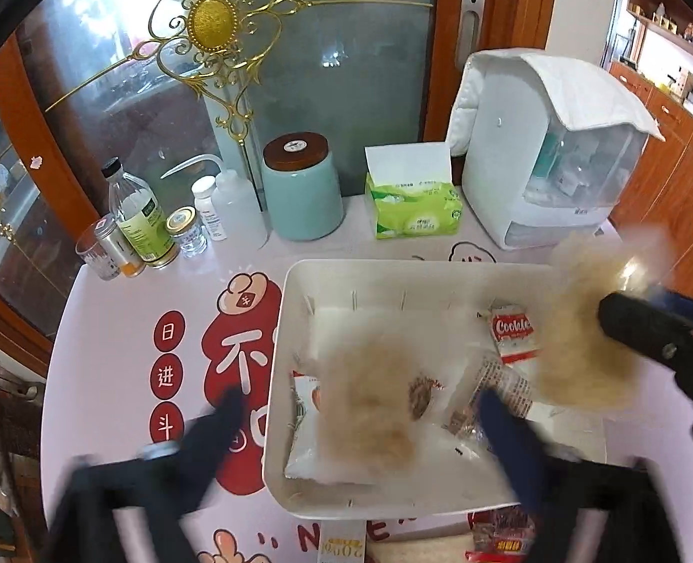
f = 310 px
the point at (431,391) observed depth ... 30 cm
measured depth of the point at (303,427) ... 26 cm
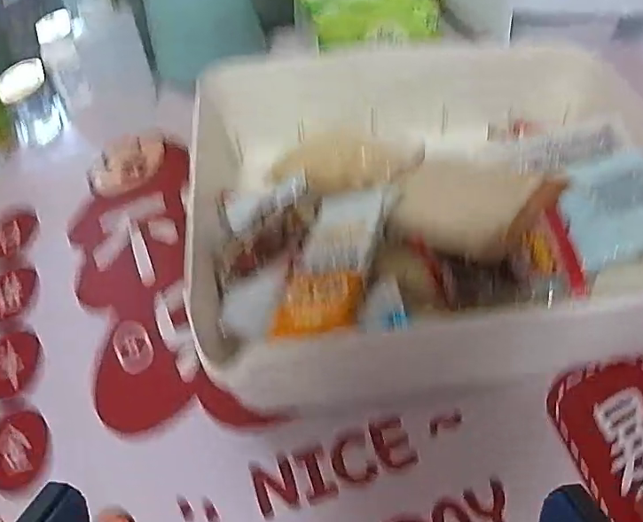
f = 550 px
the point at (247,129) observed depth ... 41 cm
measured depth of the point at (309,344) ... 23 cm
